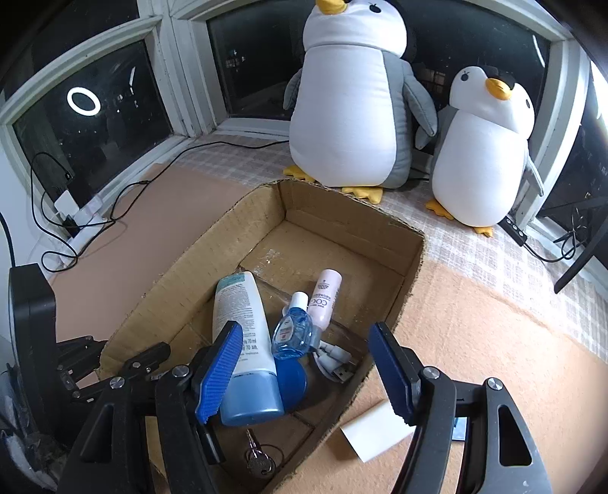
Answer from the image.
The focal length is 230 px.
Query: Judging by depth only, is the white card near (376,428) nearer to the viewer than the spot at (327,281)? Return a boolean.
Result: true
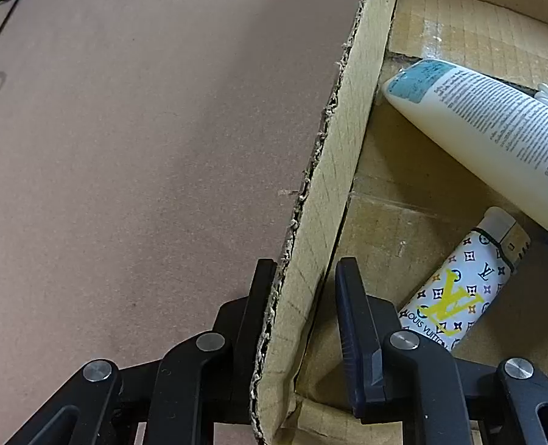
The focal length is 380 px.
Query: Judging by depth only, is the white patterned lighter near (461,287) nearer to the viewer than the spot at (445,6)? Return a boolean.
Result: true
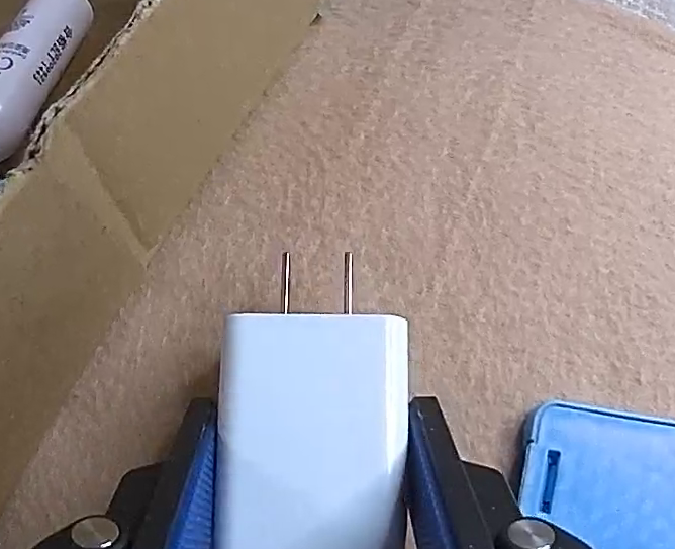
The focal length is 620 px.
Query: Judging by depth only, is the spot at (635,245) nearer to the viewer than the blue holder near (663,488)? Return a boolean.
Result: false
